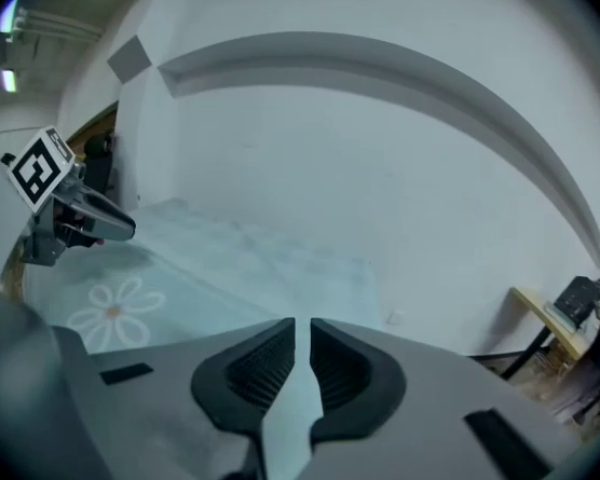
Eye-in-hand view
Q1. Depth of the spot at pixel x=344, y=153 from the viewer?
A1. 57.7 centimetres

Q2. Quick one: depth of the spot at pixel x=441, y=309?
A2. 69.0 centimetres

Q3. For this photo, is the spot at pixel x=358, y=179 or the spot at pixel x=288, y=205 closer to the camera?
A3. the spot at pixel x=358, y=179

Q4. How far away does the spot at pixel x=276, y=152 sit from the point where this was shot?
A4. 63.1 centimetres

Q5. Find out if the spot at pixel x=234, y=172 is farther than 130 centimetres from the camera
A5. no

